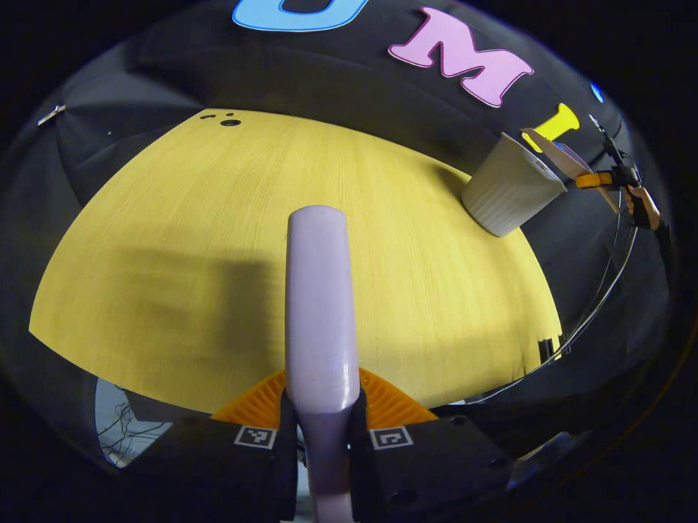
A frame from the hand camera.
Would you say the broom handle at x=319, y=312 is behind the yellow desktop at x=161, y=240, depth-wise, from the camera's view?
nope
Quick one: depth of the spot at pixel x=439, y=190? No need to be exact. Don't use digits.
fifty-four centimetres
depth of the spot at pixel x=259, y=301
No need to be exact. Don't use digits.
twenty-three centimetres
Depth of the spot at pixel x=483, y=288 minus depth of the spot at pixel x=273, y=314? No need to be exact. Don't use digits.
fifteen centimetres
Measure how far the yellow desktop at x=161, y=240 and the broom handle at x=319, y=312 are from each other. No need to be exact. Don't use digits.
twenty-five centimetres
